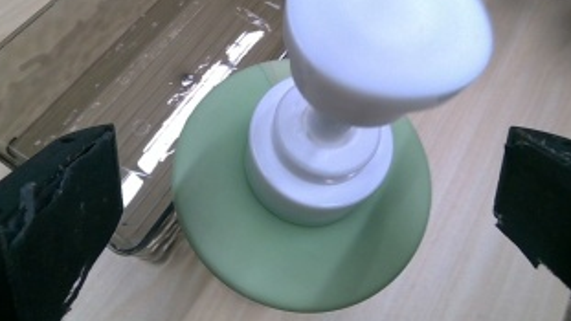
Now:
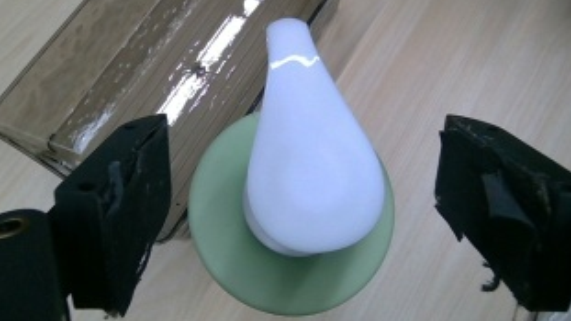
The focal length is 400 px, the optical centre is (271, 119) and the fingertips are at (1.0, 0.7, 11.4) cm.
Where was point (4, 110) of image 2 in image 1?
out of view
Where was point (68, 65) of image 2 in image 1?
[43, 58]
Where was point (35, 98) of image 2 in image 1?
[0, 90]
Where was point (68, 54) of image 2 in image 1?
[44, 46]
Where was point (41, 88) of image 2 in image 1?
[8, 81]
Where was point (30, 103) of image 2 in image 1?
out of view
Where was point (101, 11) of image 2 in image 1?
[85, 6]
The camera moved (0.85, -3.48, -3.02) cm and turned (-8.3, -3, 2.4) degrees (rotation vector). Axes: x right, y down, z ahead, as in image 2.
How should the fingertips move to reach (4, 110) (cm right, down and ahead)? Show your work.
In image 1: out of view, so can't triangulate
Depth by eye ≈ 27.9 cm
Right of the camera ≈ -18.8 cm
Down from the camera ≈ -0.6 cm
Offset = (right, down, depth) − fingertips = (-18.8, -0.6, 27.9) − (1.0, 0.7, 11.4) = (-19.8, -1.3, 16.5) cm
Between the fingers? no
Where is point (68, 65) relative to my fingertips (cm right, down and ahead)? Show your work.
In image 1: (43, 58)
Lens distortion: small
Without the rotation = (43, 58) rotated by (8.3, 3, -2.4) degrees = (60, 9)
Shift in y = 9 − 65 = -56 px
Pixels from centre = 9 − 119 = -110 px
Depth = (focal length × move down − pixels from centre × move ahead) / shift = (400 × (-3.48) − (-110) × (-3.02)) / (-56) = (-1392 − 332.2) / (-56) = -1724.2 / (-56) = 30.8 cm
Right of the camera = (x − centre x) × depth / focal length = (68 − 271) × 30.8 / 400 = -15.6 cm
Down from the camera = (y − centre y) × depth / focal length = (65 − 119) × 30.8 / 400 = -4.2 cm
Offset = (right, down, depth) − fingertips = (-15.6, -4.2, 30.8) − (1.0, 0.7, 11.4) = (-16.6, -4.9, 19.4) cm
Between the fingers? no
